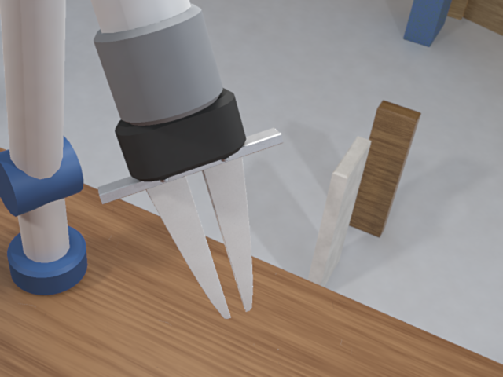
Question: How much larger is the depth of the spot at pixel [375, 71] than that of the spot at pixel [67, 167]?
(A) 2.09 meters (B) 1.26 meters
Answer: A

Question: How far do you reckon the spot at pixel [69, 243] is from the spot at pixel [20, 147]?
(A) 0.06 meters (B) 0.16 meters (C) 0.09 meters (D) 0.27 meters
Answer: B

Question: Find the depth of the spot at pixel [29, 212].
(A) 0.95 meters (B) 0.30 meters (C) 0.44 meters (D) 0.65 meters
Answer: D

